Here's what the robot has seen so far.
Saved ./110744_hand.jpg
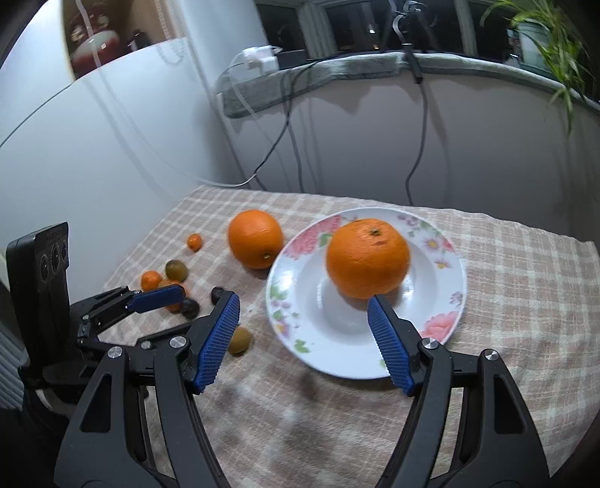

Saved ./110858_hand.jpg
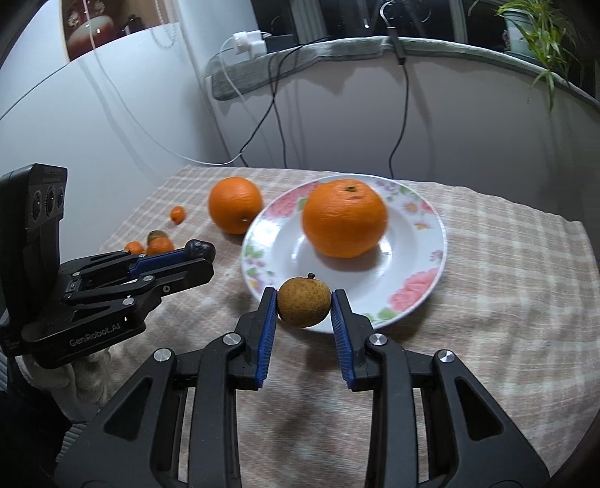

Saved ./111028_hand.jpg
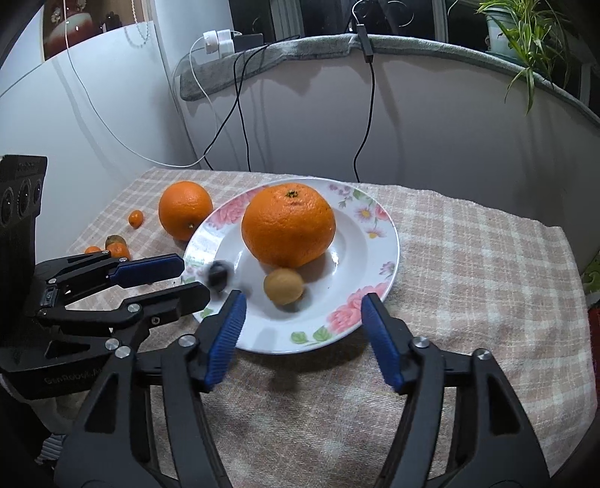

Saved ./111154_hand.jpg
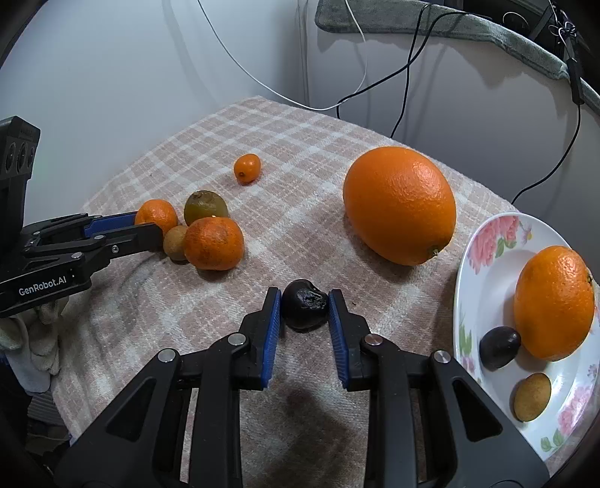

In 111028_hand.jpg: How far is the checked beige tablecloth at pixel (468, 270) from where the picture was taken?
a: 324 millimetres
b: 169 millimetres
b
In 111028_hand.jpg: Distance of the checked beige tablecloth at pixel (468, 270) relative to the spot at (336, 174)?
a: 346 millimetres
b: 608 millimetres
a
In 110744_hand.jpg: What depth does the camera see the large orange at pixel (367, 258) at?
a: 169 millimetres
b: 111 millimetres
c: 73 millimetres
a
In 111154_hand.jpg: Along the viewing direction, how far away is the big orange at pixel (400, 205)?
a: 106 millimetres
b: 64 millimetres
a
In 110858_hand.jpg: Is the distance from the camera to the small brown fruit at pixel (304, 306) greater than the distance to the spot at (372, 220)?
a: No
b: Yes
a
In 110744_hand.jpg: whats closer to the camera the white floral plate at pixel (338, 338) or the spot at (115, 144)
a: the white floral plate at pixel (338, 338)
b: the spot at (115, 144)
a
